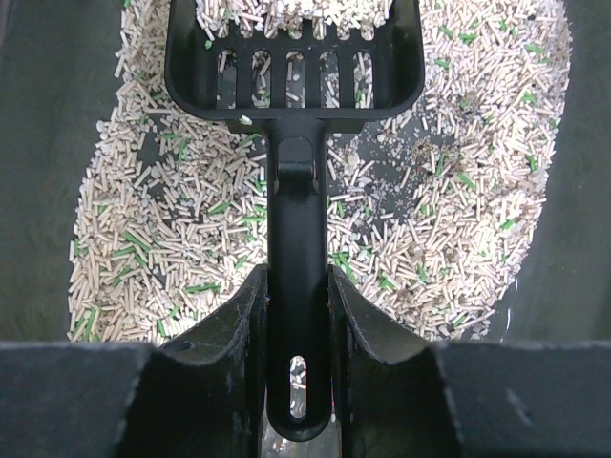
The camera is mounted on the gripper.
| the spot at 261,332 range from camera | 10.3 centimetres |
| the spot at 284,251 vs the spot at 239,247 farther | The spot at 239,247 |
| more remote of the spot at 316,299 and the spot at 52,214 | The spot at 52,214 |
| the spot at 325,114 depth value | 14.0 centimetres |
| estimated depth of the spot at 189,108 | 14.1 centimetres |
